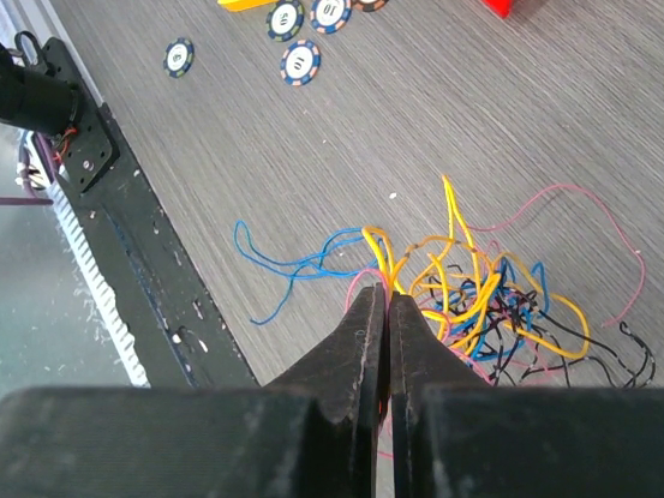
[request] is the point at <472, 221> behind the point at <275, 82> depth-wise
Yes or no?
[reply] no
[request] is the point at <492, 111> behind the point at <652, 197> depth-wise
Yes or no?
[reply] yes
[request] is the point at <195, 208> behind the point at <560, 67> depth-wise
Yes or no?
[reply] yes
